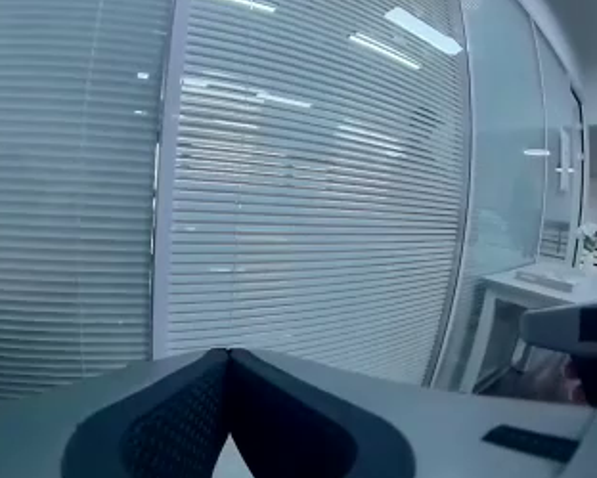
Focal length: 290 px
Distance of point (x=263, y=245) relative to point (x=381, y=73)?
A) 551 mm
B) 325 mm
A
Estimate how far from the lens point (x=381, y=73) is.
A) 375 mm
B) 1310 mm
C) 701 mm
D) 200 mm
C
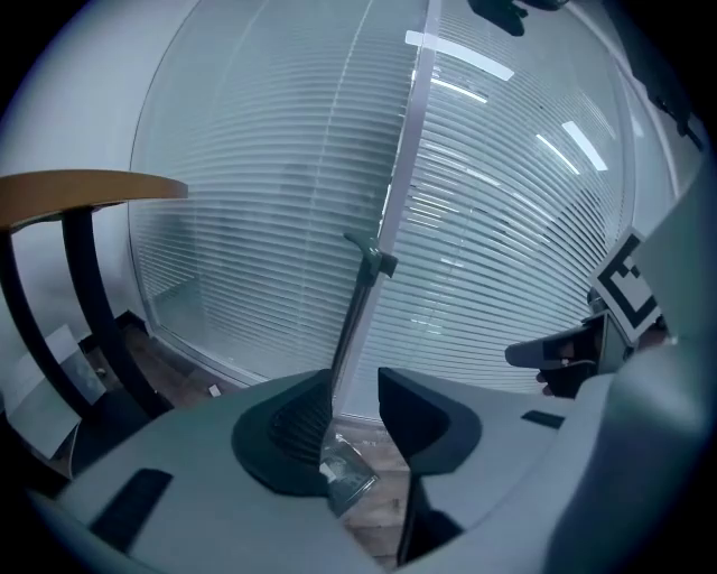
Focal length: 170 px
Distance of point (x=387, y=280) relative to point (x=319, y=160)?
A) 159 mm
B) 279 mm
B
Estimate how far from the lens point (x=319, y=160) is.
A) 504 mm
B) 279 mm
B
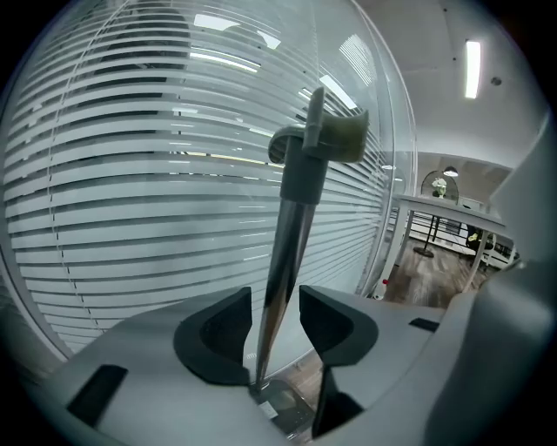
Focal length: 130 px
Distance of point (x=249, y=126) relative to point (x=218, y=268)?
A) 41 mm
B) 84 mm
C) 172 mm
C
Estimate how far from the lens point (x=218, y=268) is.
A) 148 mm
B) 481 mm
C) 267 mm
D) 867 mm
A
